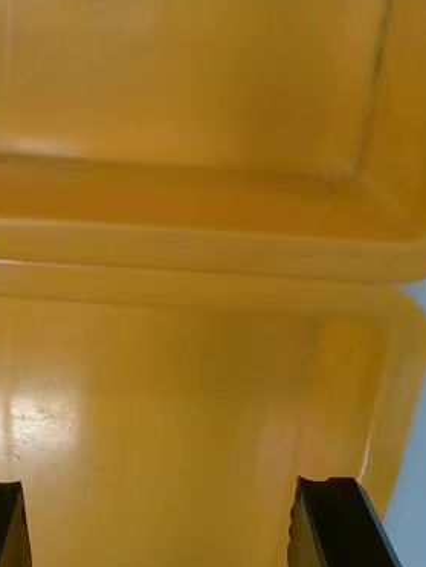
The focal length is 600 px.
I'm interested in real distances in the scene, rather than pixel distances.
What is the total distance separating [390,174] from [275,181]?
0.154 ft

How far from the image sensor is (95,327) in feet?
0.939

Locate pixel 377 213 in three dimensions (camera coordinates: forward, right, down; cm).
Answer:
(23.5, 6.3, -2.7)

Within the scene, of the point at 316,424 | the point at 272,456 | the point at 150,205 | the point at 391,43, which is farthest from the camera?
the point at 272,456

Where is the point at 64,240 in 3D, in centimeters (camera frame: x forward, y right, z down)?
(19.8, -5.0, -1.4)

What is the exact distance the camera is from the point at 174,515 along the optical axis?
1.118 ft

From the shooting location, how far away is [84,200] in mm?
215

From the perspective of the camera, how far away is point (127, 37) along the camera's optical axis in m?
0.231

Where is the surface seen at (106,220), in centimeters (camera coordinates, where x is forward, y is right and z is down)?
(20.0, -3.6, -2.1)

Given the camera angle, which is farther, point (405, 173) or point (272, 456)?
point (272, 456)

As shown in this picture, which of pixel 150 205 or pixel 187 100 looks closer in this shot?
pixel 150 205

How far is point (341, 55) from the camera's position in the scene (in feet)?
0.798

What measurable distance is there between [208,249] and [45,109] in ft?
0.322

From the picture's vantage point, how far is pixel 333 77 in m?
0.247

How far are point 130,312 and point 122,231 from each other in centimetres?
9.2

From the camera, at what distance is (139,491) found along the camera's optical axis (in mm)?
331

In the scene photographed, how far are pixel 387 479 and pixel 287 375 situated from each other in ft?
0.231

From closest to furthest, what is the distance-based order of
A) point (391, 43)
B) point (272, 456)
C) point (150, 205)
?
point (150, 205) → point (391, 43) → point (272, 456)

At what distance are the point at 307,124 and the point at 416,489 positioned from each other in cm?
21.3

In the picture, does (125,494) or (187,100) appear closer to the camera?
(187,100)

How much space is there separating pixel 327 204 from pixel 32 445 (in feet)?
0.634

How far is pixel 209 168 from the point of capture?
0.847ft

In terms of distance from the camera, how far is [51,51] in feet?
0.755
